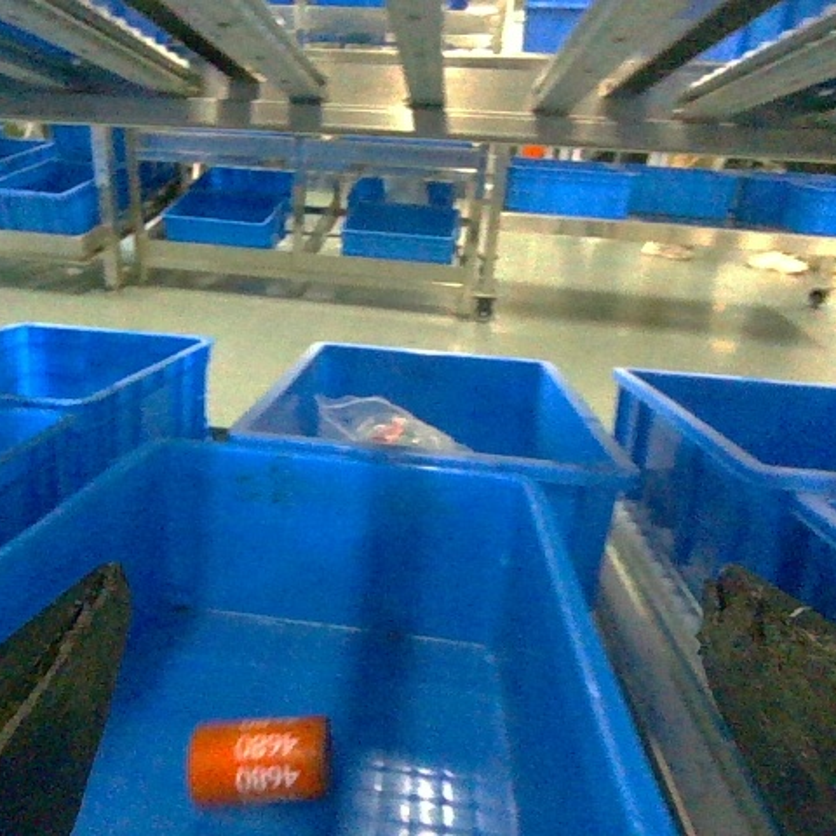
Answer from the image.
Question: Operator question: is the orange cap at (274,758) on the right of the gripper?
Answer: No.

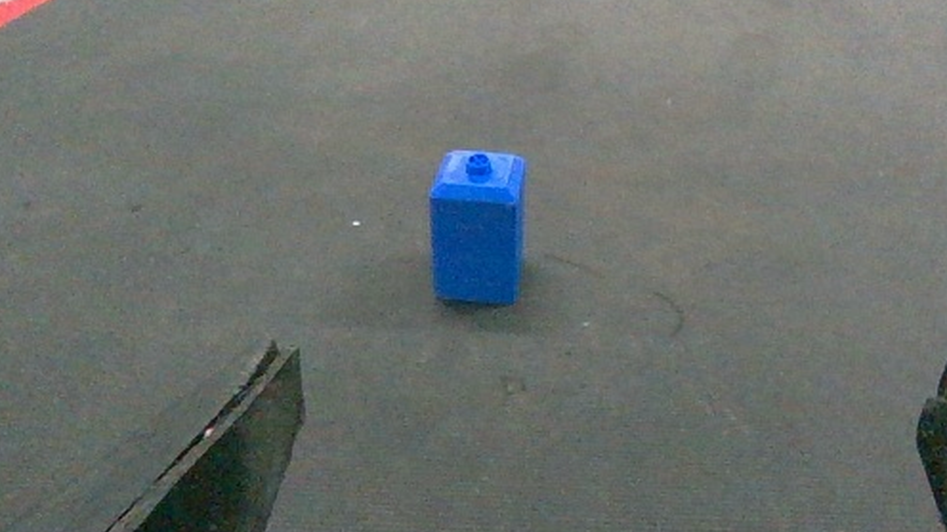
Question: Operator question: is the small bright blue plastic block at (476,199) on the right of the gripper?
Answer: No.

